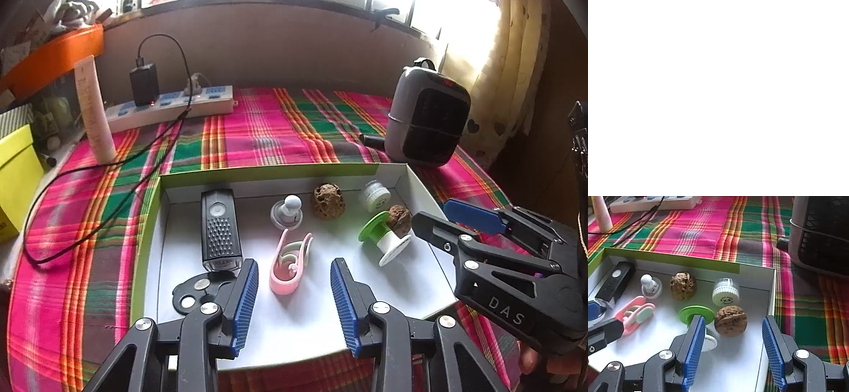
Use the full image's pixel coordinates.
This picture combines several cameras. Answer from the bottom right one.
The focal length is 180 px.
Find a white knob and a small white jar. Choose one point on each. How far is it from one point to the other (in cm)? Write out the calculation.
White knob: pixel (650, 285), depth: about 18.1 cm
Small white jar: pixel (726, 292), depth: about 16.7 cm
Gap across the image: about 8.3 cm
Depth gap = 18.1 - 16.7 = 1.4 cm
Distance = sqrt(gap across the image^2 + depth gap^2) = sqrt(8.3^2 + 1.4^2) = 8.4 cm
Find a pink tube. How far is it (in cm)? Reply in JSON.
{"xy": [599, 204], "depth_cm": 27.4}
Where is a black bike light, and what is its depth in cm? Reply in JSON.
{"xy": [616, 283], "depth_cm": 18.2}
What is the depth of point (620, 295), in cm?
18.9
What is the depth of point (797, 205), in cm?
18.1
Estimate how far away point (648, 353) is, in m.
0.15
